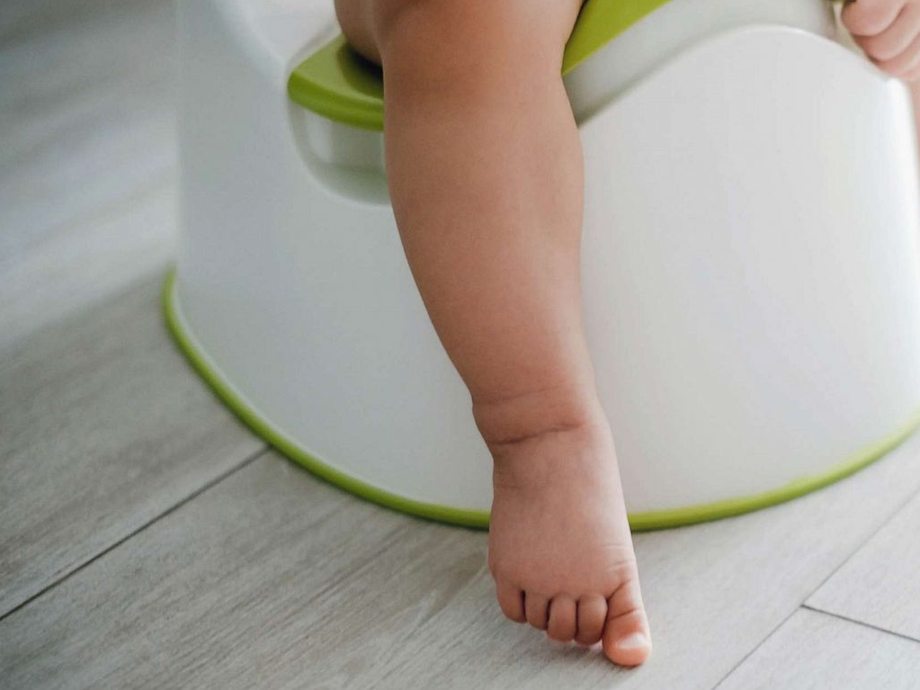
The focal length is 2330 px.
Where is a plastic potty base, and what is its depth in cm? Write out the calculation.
Pixel: (484, 517)
Edge pixels: (207, 385), (897, 443)
Apparent size = √((897 − 207)² + (443 − 385)²) = 692 px
Real size ≈ 27.0 cm
Depth = focal length × real size / apparent size = 2330 × 27.0 / 692 = 90.9 cm
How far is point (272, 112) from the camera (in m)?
0.907
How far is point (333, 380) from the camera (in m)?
0.906
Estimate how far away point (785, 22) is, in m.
0.846
